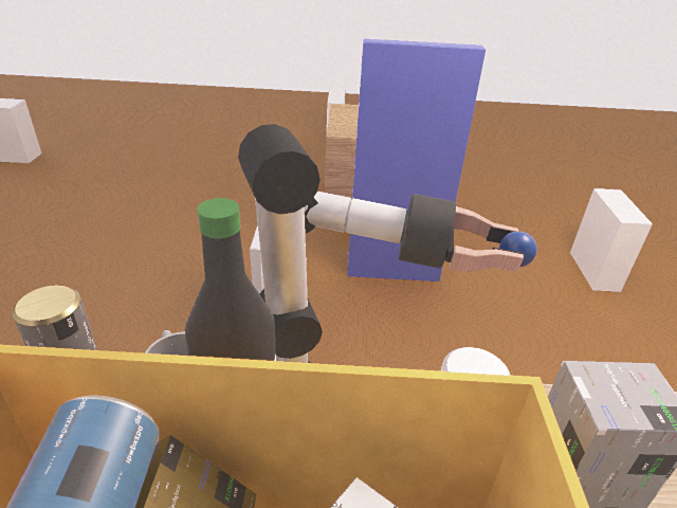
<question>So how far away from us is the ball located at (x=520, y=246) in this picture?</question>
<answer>57.6 cm.</answer>
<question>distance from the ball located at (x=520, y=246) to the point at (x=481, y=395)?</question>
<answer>26.9 cm.</answer>
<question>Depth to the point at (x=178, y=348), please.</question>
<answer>56.9 cm.</answer>
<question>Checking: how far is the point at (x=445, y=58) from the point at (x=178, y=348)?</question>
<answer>154.4 cm.</answer>
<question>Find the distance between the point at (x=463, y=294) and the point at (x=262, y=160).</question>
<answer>198.7 cm.</answer>
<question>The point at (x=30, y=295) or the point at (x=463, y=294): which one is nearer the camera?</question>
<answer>The point at (x=30, y=295).</answer>
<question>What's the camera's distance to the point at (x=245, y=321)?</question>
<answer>40.3 cm.</answer>
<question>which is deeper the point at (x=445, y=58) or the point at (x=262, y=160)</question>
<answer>The point at (x=445, y=58).</answer>
